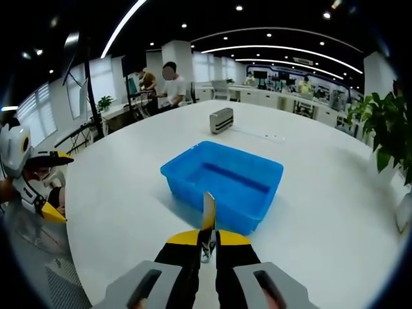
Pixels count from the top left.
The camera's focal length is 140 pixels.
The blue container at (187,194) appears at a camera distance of 0.195 metres.
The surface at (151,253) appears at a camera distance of 0.142 metres.
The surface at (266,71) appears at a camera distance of 3.731 metres.
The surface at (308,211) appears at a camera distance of 0.177 metres.
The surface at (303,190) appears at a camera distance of 0.215 metres.
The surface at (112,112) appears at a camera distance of 1.648 metres.
